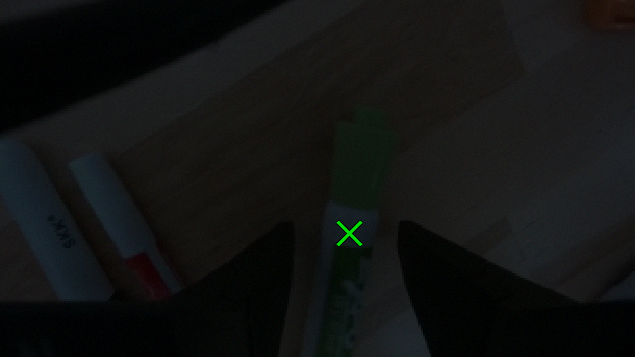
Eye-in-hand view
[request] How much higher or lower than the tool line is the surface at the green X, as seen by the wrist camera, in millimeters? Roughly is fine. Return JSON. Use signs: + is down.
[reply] {"down_mm": -14}
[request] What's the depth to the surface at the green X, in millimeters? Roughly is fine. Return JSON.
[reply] {"result_mm": 83}
